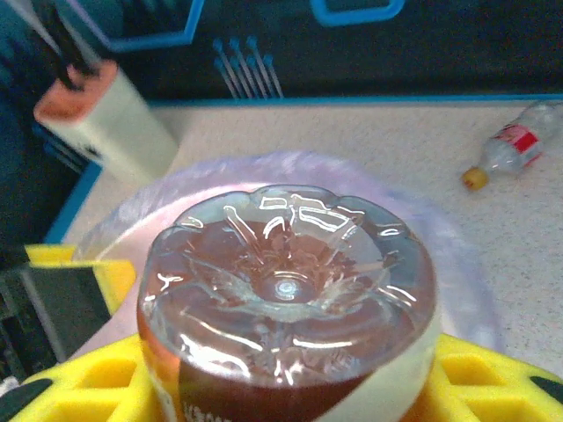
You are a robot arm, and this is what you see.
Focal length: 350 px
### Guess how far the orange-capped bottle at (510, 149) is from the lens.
17.4in

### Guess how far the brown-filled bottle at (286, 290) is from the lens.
3.0in

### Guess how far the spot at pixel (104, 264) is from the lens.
8.5in

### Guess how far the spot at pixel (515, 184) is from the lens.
18.8in

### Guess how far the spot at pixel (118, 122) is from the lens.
22.8in

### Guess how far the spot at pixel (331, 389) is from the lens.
2.0in

